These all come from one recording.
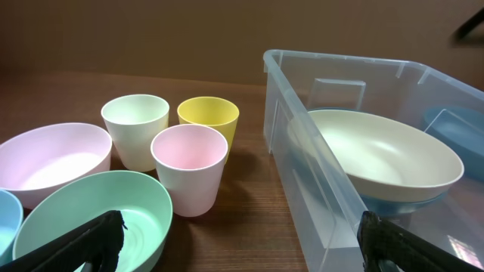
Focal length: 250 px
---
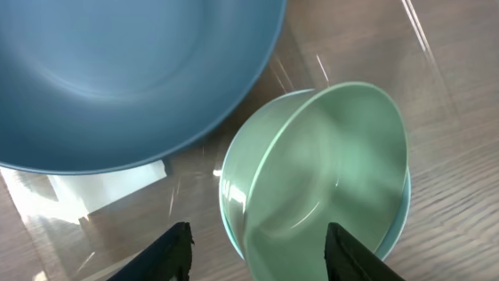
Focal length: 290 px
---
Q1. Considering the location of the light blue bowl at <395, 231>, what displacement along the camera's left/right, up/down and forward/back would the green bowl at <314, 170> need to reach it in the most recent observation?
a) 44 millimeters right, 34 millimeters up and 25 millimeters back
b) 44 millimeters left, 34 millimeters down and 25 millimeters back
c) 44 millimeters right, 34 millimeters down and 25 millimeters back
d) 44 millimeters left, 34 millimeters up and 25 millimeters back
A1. c

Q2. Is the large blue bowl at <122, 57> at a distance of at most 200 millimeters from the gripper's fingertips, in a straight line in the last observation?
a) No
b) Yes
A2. b

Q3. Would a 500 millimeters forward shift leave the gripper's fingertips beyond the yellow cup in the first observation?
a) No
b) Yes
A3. b

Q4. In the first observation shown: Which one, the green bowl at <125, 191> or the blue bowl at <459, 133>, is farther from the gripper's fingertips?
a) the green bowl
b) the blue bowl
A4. b

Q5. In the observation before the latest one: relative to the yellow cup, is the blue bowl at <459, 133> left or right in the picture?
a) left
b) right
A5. b

